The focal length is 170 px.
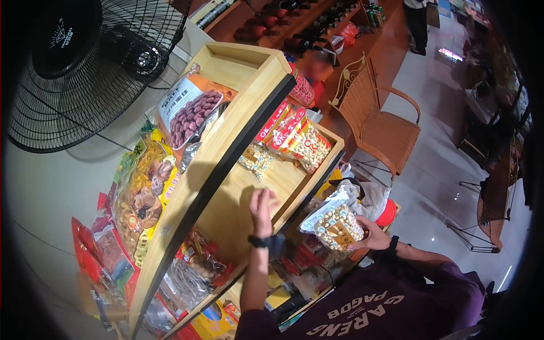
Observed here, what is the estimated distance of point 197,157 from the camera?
0.295 meters

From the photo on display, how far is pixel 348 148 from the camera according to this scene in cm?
146.2

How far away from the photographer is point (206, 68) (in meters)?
0.447

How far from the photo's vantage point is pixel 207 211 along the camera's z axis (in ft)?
2.616

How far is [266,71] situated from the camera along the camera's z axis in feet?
0.907

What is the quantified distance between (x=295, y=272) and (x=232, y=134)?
79.0 centimetres

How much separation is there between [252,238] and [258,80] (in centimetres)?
39.6

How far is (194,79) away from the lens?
1.074 feet

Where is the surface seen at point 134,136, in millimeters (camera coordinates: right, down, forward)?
(-470, -104, 452)

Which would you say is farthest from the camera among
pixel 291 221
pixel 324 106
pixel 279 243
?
pixel 324 106

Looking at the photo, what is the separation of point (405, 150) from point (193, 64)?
131.2 centimetres

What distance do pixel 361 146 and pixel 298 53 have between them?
0.652 metres

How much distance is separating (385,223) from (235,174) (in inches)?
27.77

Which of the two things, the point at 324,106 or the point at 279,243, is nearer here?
the point at 279,243

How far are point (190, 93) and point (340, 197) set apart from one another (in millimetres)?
441

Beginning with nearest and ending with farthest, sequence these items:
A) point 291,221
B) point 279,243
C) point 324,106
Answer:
point 279,243, point 291,221, point 324,106

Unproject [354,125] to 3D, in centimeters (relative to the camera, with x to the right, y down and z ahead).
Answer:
(53.9, -26.4, 101.2)

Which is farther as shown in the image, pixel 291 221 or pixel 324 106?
pixel 324 106

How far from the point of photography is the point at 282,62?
0.290 metres

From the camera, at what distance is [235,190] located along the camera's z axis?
74.7 centimetres

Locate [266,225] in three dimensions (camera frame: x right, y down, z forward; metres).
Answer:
(-0.013, 0.164, 0.471)

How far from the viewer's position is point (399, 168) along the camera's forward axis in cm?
94.8
